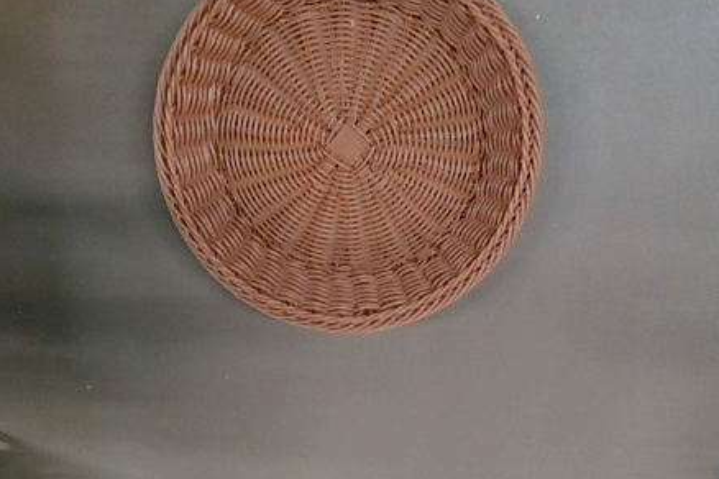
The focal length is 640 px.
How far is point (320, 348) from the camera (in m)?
0.591
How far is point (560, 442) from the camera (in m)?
0.618
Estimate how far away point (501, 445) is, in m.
0.620
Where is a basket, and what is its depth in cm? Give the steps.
Location: (348, 118)
Opposite edges: (155, 131), (540, 131)
Span in the image = 540 - 155 = 385 px
Real span: about 29.0 cm
Depth = focal length * real span / span in the image = 640 * 29.0 / 385 = 48.2 cm
